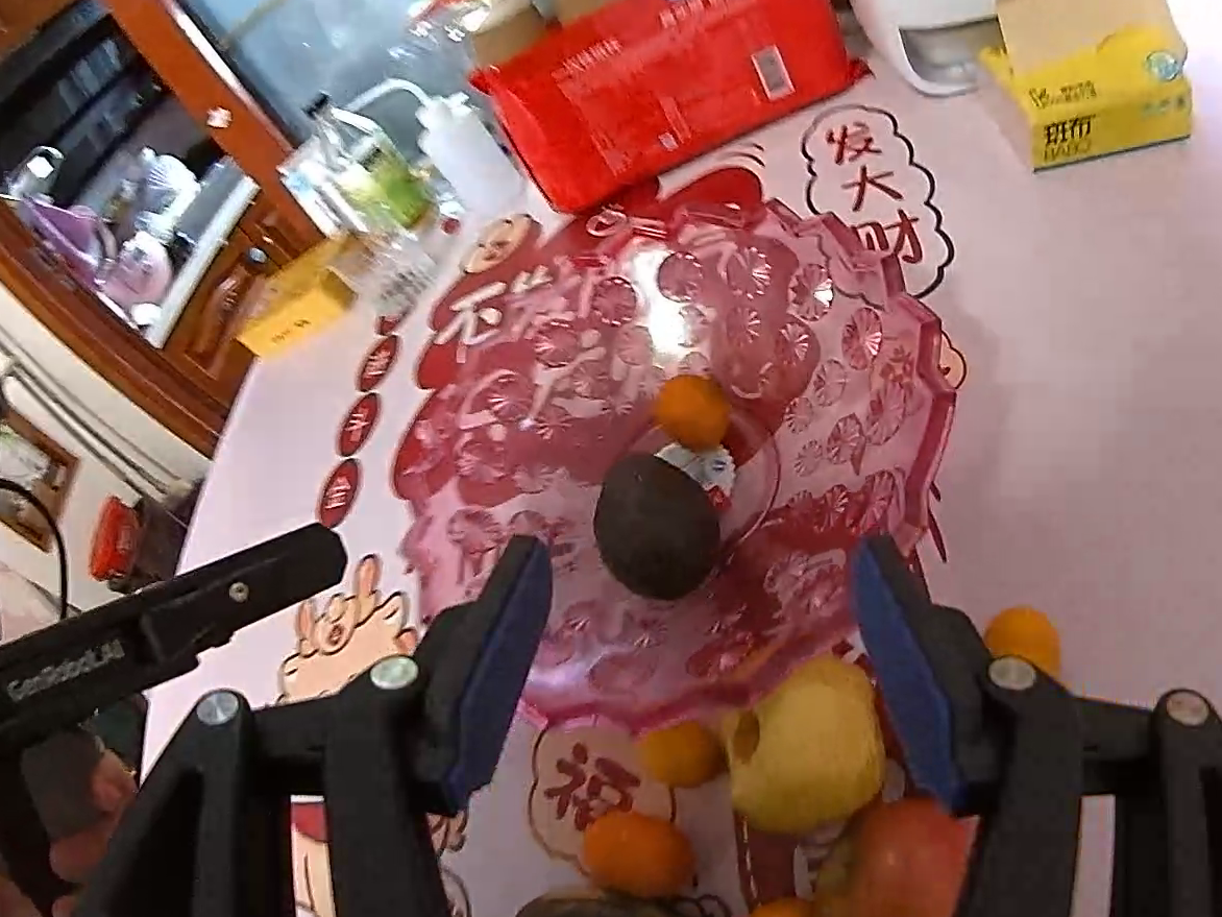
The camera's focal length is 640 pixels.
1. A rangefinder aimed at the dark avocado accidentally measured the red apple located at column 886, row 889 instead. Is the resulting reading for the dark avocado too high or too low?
too low
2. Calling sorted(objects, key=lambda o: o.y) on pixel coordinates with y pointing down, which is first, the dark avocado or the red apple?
the dark avocado
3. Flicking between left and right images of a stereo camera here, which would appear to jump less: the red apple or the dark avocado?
the dark avocado
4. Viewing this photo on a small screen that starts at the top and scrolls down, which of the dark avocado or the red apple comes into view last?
the red apple
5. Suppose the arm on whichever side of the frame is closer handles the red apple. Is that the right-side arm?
yes
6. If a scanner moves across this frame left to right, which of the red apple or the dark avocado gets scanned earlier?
the dark avocado
